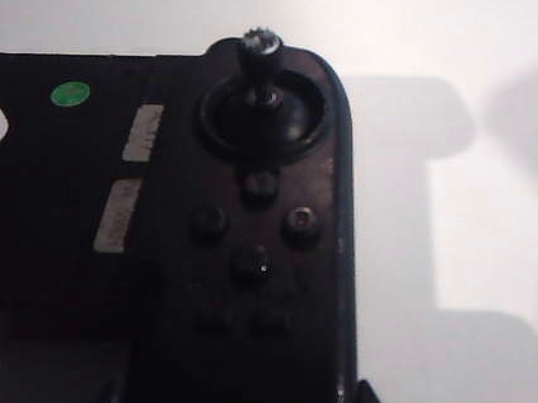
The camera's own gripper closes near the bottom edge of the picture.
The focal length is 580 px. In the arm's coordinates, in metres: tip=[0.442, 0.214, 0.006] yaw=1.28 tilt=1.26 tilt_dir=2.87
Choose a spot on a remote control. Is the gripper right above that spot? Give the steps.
Remote control: at (154, 204)
Going straight down, the gripper lands at: (236, 389)
Error right in the image ~ -0.019 m
Error up in the image ~ 0.034 m
Image right, in the arm's axes = (cos(yaw), sin(yaw)) = (cos(1.28), sin(1.28)) = (0.287, 0.958)
Image up, in the arm's axes = (-sin(yaw), cos(yaw)) = (-0.958, 0.287)
Move = error right * image right + error up * image up = -0.019 * (0.287, 0.958) + 0.034 * (-0.958, 0.287) = (-0.038, -0.008) m
Goal = tip + move = (0.442, 0.214) + (-0.038, -0.008) = (0.404, 0.206) m
Distance to move = sqrt((-0.038)**2 + (-0.008)**2) = 0.039 m
Lined up (within 0.02 m)? 0.039 >= 0.02, so no
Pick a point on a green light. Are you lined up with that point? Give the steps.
Green light: at (73, 93)
Going straight down, the gripper lands at: (236, 389)
Error right in the image ~ -0.050 m
Error up in the image ~ 0.078 m
Image right, in the arm's axes = (cos(yaw), sin(yaw)) = (cos(1.28), sin(1.28)) = (0.287, 0.958)
Image up, in the arm's axes = (-sin(yaw), cos(yaw)) = (-0.958, 0.287)
Move = error right * image right + error up * image up = -0.050 * (0.287, 0.958) + 0.078 * (-0.958, 0.287) = (-0.089, -0.026) m
Goal = tip + move = (0.442, 0.214) + (-0.089, -0.026) = (0.353, 0.188) m
Distance to move = sqrt((-0.089)**2 + (-0.026)**2) = 0.093 m
Lined up (within 0.02 m)? 0.093 >= 0.02, so no
